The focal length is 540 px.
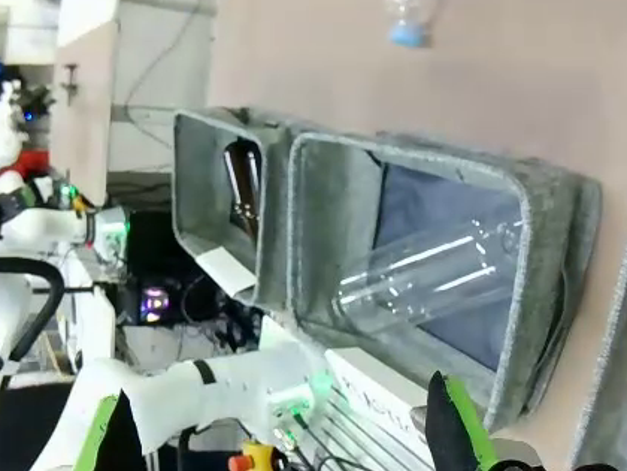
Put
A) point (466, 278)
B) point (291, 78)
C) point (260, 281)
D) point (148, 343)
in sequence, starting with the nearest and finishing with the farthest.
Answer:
point (466, 278)
point (260, 281)
point (291, 78)
point (148, 343)

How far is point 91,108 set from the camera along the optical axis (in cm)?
173.0

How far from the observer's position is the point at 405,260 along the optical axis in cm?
57.2

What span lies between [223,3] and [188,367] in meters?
0.649

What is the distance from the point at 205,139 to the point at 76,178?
48.18 inches

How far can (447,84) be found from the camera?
53.0 cm

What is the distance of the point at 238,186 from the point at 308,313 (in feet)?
1.012

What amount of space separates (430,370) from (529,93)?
0.281 m

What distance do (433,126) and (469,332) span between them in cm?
21.0

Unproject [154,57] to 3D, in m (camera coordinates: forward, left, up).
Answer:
(2.479, 0.753, 0.872)

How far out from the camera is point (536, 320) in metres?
0.383

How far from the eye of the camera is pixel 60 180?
207.2cm

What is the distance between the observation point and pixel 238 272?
753mm

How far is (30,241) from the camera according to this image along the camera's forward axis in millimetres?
1692

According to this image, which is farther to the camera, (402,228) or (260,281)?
(260,281)

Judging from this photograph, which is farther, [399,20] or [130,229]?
[130,229]

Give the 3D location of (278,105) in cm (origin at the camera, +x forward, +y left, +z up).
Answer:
(78.8, 4.9, 19.1)

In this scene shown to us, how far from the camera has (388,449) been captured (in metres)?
0.781

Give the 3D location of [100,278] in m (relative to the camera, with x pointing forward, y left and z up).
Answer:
(2.007, 0.825, -0.163)

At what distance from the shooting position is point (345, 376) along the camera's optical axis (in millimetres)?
552

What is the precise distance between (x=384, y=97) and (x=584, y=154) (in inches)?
10.16

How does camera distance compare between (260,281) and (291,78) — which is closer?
(260,281)

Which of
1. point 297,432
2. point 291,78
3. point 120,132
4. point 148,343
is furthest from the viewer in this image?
point 148,343
